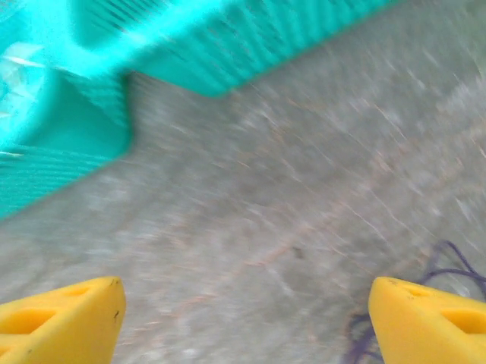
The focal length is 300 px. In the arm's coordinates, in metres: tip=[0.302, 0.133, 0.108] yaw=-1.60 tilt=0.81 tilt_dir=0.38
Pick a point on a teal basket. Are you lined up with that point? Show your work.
Teal basket: at (206, 47)
Spot straight below the gripper: (308, 276)
Offset right in the picture ~ -0.034 m
Offset up in the picture ~ 0.121 m
Picture right, in the arm's axes = (cos(yaw), sin(yaw)) = (cos(-1.60), sin(-1.60)) = (-0.029, -1.000)
Picture up, in the arm's axes = (-sin(yaw), cos(yaw)) = (1.000, -0.029)
Move = offset right * picture right + offset up * picture up = -0.034 * (-0.029, -1.000) + 0.121 * (1.000, -0.029) = (0.122, 0.030) m
New position = tip + move = (0.302, 0.133) + (0.122, 0.030) = (0.424, 0.163) m
Length of the move = sqrt(0.122**2 + 0.030**2) = 0.126 m
Lined up (within 0.02 m)? 0.126 >= 0.02, so no
